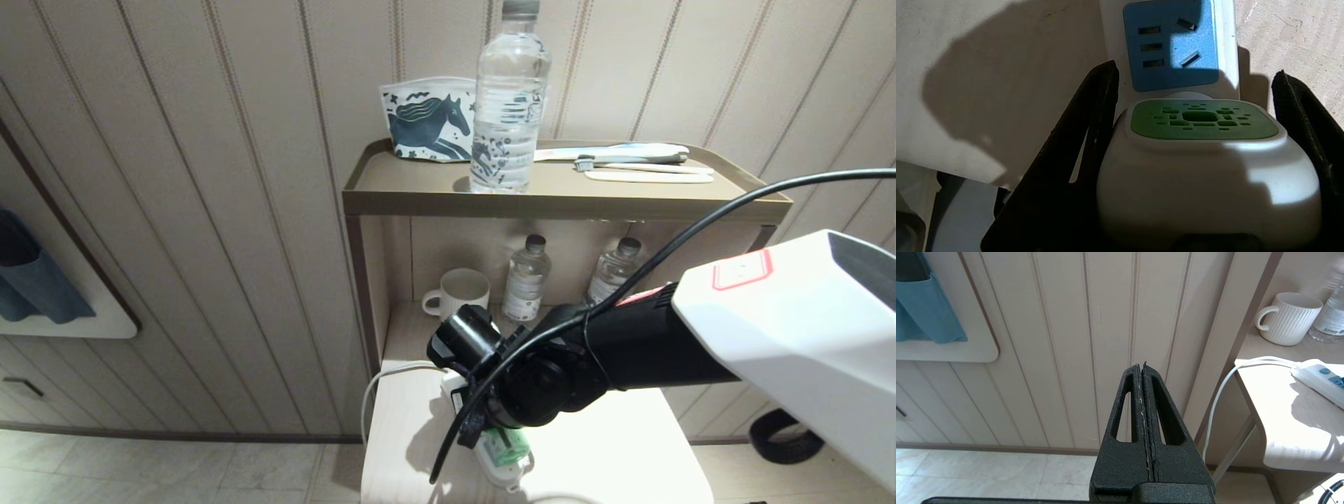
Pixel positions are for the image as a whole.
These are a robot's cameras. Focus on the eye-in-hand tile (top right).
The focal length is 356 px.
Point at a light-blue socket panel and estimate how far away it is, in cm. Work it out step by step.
Location: (1170, 42)
Opposite edges: (1127, 48), (1215, 38)
Size in the image = √((1215 - 1127)² + (48 - 38)²) = 89 px
Real size ≈ 3.1 cm
Depth = focal length · real size / size in the image = 356 · 3.1 / 89 = 12.4 cm
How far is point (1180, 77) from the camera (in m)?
0.122
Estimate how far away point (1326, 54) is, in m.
0.143
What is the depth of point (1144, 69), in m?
0.123
